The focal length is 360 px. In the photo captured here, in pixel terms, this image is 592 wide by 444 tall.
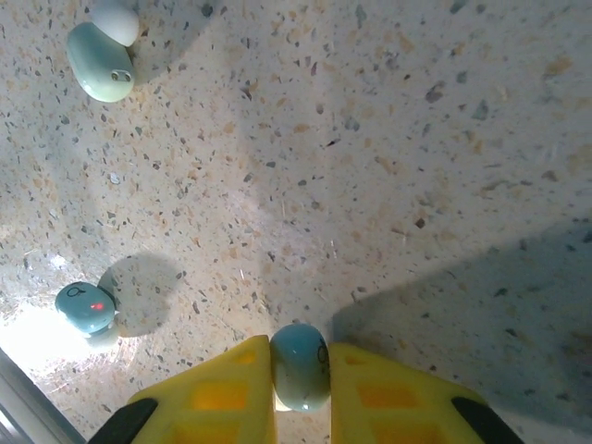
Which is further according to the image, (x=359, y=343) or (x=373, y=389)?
(x=359, y=343)

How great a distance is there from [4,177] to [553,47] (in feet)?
0.634

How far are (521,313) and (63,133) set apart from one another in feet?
0.498

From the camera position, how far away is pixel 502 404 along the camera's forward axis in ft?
0.265

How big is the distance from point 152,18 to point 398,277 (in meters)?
0.098

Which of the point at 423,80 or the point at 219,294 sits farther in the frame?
the point at 219,294

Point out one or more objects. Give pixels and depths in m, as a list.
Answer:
- mint earbud [99, 72]: 0.099 m
- white bud [117, 20]: 0.097 m
- teal earbud [85, 307]: 0.126 m
- light blue earbud [301, 363]: 0.085 m

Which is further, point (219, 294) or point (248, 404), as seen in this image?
point (219, 294)

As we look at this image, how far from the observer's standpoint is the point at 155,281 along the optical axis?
124 millimetres

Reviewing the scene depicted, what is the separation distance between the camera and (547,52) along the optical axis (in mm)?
65

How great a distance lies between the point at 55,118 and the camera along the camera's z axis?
0.130 metres

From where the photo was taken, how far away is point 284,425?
0.364 ft

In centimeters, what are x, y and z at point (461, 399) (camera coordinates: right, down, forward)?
(2.8, 3.0, 6.2)

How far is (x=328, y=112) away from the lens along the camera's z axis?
85 millimetres

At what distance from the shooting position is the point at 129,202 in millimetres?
121

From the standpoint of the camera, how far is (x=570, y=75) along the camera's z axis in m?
0.064

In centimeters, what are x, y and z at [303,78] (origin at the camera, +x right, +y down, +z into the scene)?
(0.2, -3.5, 8.6)
